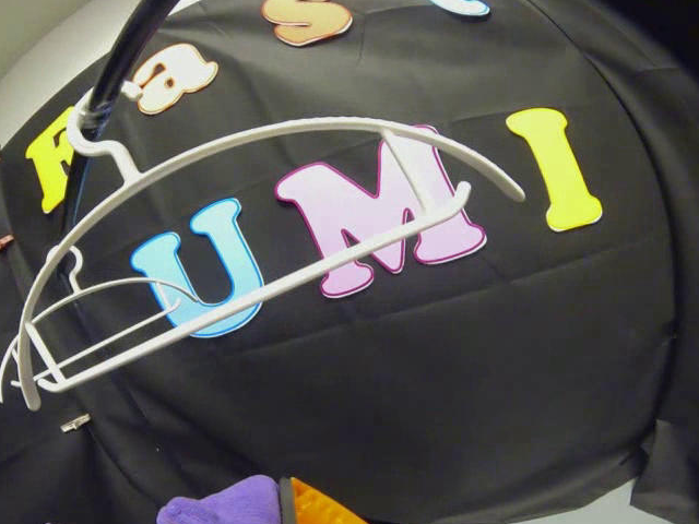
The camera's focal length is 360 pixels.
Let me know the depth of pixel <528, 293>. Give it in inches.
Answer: 27.3 inches
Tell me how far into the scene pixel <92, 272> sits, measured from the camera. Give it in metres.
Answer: 0.737 metres
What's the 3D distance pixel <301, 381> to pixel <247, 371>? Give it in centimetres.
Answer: 13.3 centimetres
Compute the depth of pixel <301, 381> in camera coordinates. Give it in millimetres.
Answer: 747 millimetres
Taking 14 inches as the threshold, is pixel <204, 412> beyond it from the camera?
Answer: yep
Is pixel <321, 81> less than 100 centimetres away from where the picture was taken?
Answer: yep
